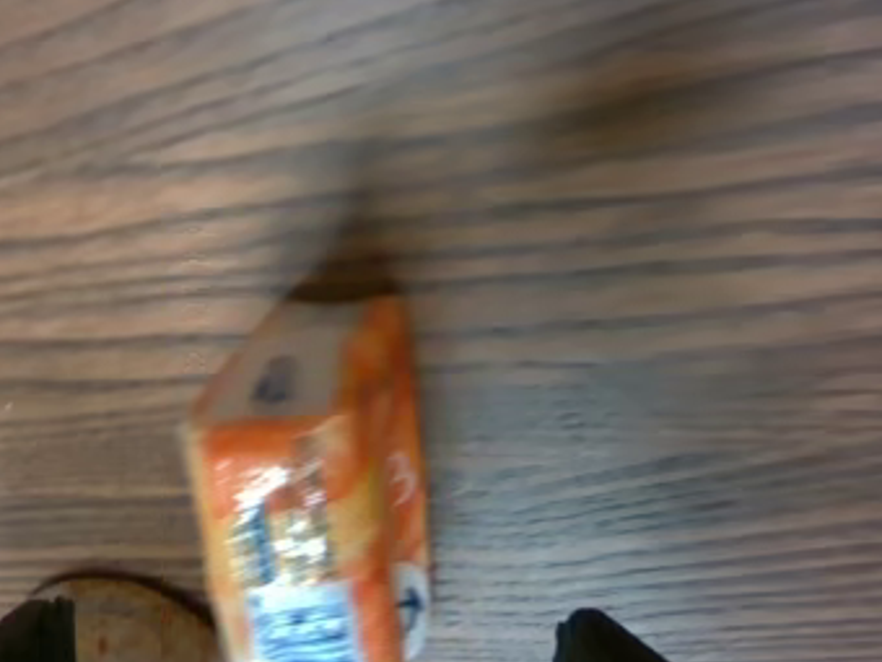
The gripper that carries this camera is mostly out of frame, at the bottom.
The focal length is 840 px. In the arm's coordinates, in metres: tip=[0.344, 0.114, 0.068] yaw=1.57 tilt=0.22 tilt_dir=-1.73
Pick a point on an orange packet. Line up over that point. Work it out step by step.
Orange packet: pixel (302, 437)
Where the gripper would land: (359, 517)
Error right in the picture ≈ -0.008 m
Error up in the picture ≈ 0.013 m
Picture right, in the arm's axes = (cos(yaw), sin(yaw)) = (cos(1.57), sin(1.57)) = (0.001, 1.000)
Picture up, in the arm's axes = (-sin(yaw), cos(yaw)) = (-1.000, 0.001)
Move = error right · picture right + error up · picture up = -0.008 · (0.001, 1.000) + 0.013 · (-1.000, 0.001) = (-0.013, -0.008) m
Goal = tip + move = (0.344, 0.114) + (-0.013, -0.008) = (0.331, 0.106) m
Length of the move = √((-0.013)² + (-0.008)²) = 0.015 m
Lined up already (within 0.02 m)? 0.015 < 0.02, so yes
